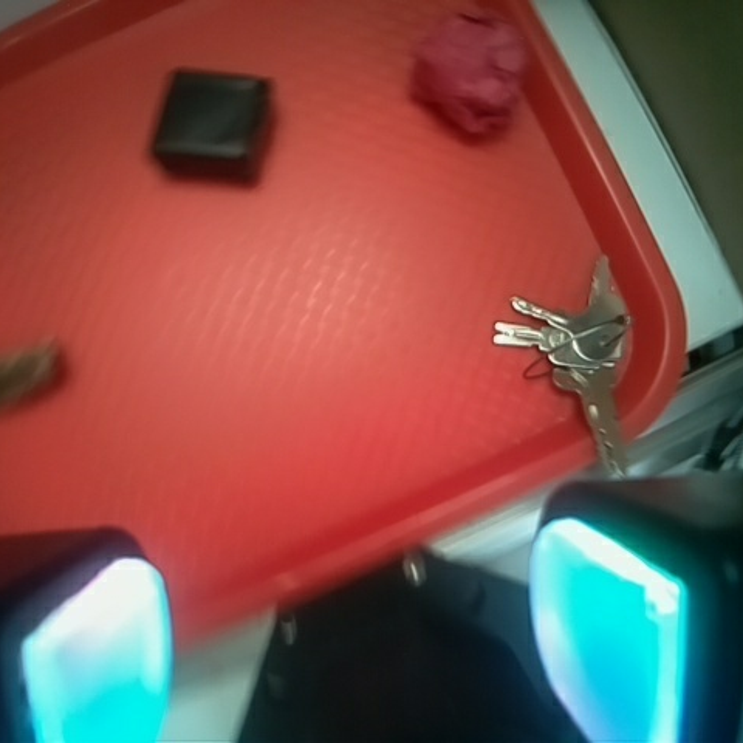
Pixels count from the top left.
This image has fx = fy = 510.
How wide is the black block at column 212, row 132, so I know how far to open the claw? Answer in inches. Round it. 2
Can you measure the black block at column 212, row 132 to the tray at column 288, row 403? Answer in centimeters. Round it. 12
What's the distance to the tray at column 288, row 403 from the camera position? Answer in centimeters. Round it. 23
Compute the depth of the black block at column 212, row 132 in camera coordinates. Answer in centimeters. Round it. 22
